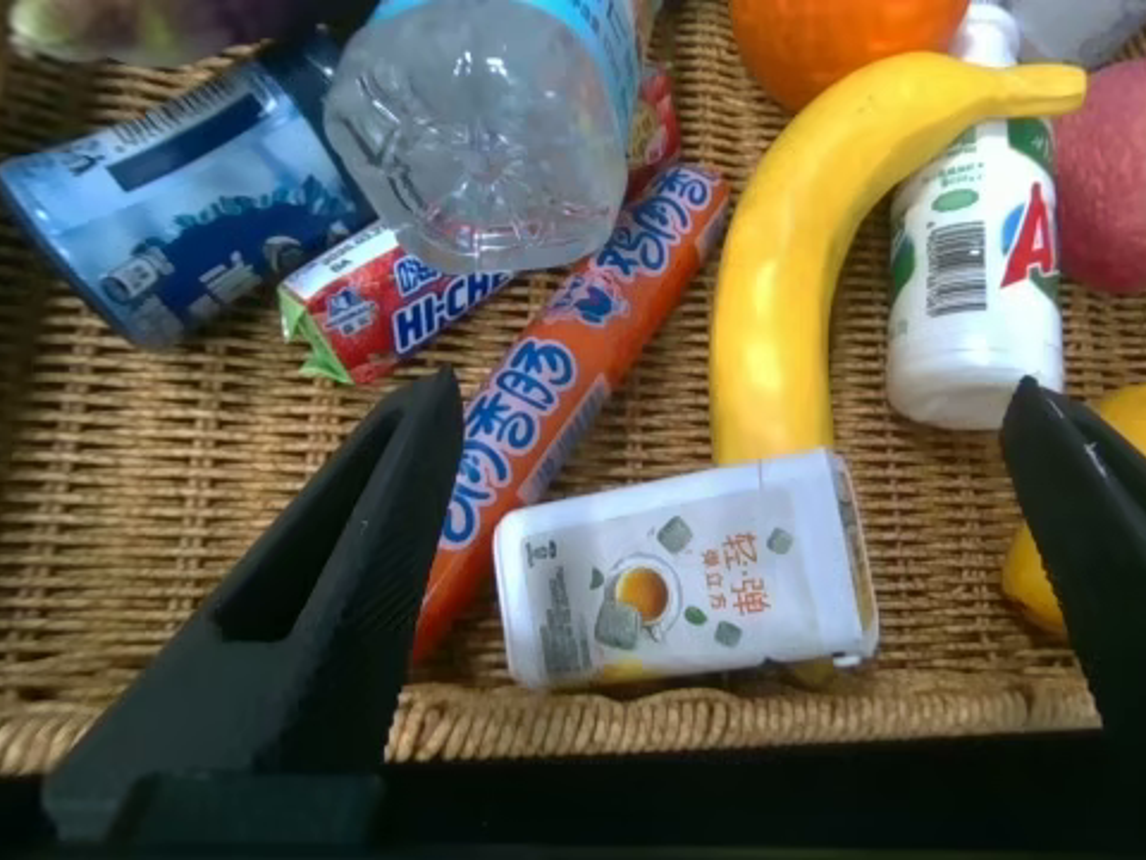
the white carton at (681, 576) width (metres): 0.041
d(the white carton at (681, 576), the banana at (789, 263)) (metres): 0.097
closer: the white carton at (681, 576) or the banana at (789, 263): white carton
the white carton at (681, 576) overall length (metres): 0.079
